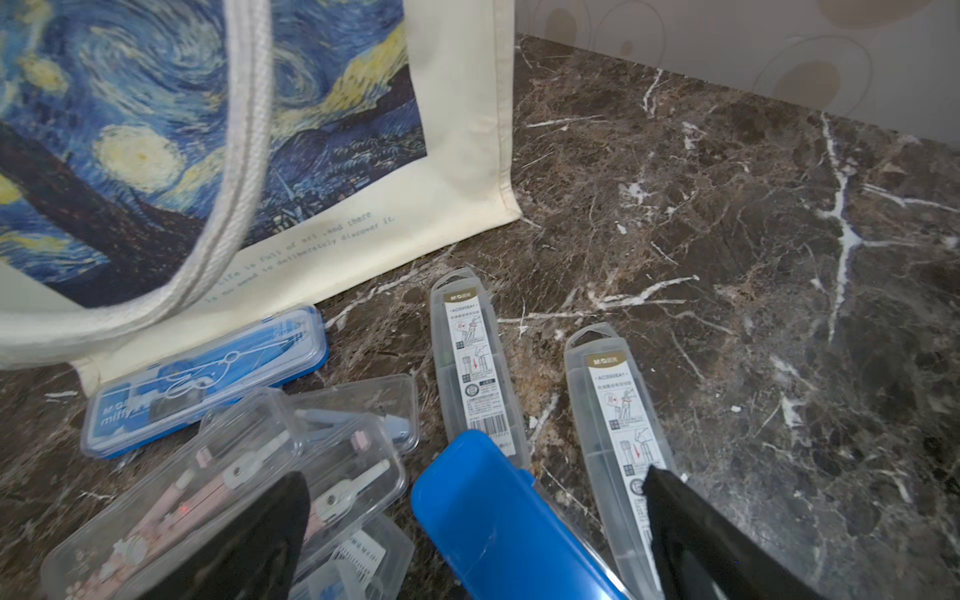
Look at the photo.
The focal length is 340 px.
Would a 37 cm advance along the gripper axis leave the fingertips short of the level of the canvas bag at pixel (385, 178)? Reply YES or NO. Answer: NO
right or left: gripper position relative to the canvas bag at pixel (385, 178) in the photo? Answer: Right
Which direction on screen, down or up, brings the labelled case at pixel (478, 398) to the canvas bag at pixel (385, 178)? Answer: Up
